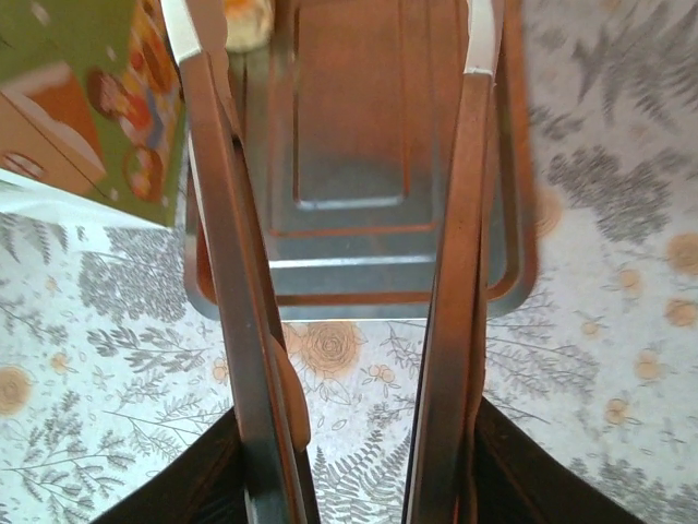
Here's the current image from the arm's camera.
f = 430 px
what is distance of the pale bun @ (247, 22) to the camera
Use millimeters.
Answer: Roughly 317 mm.
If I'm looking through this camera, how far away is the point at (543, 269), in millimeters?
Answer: Roughly 292 mm.
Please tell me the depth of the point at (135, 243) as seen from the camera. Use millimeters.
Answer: Roughly 350 mm.
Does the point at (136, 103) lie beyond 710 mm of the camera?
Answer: No.
